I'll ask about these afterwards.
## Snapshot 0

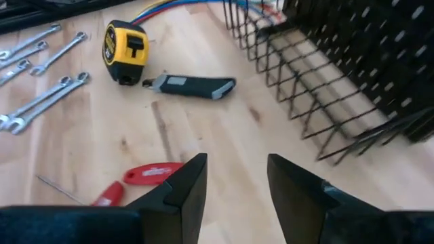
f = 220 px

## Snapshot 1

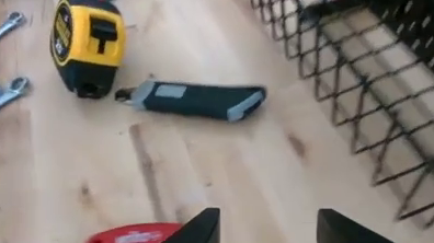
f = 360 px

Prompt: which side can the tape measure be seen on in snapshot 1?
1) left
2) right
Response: 1

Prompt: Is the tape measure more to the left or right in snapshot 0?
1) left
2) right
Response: 1

